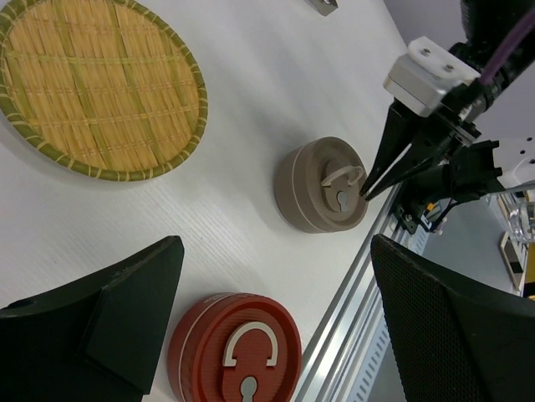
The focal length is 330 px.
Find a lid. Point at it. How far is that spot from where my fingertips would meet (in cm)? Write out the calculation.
Where the fingertips would meet: at (273, 243), depth ≈ 14.9 cm
Lid: at (235, 347), depth ≈ 27.7 cm
Forward = object depth − fingertip depth = 27.7 − 14.9 = 12.8 cm
Right of the fingertips ≈ -3.2 cm
Down from the fingertips ≈ 10.6 cm
Total distance = √(forward² + right² + down²) = √(12.8² + (-3.2)² + 10.6²) = 16.9 cm
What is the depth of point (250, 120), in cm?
40.5
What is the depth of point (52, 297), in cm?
7.9
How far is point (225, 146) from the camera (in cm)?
37.6
